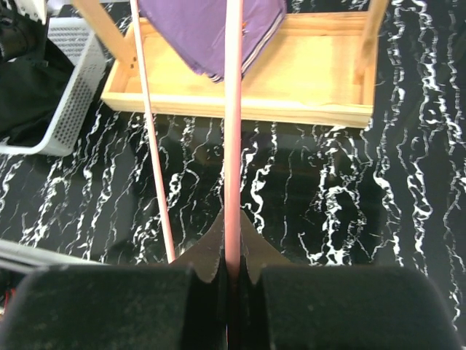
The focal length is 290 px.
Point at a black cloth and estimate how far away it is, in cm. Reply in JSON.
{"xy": [33, 87], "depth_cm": 64.0}
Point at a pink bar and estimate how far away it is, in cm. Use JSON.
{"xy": [235, 119], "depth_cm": 7.4}
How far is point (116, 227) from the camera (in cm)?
57.9
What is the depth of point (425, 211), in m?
0.470
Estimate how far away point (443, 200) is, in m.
0.470
